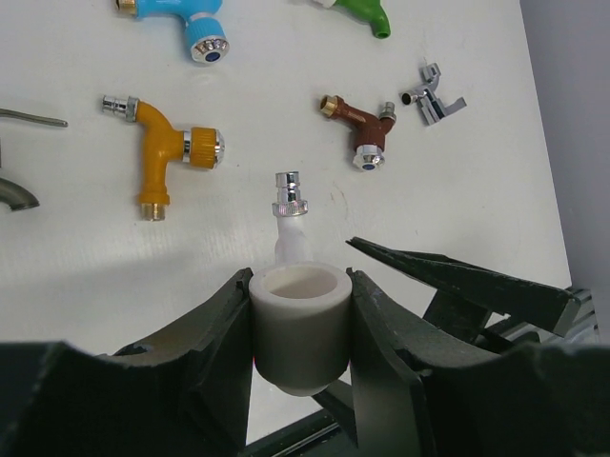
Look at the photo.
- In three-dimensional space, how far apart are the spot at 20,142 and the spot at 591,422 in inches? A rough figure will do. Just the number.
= 15
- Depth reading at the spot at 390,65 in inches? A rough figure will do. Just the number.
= 20
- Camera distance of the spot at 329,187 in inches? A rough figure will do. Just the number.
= 18
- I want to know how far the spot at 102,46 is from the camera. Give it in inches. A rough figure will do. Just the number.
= 13
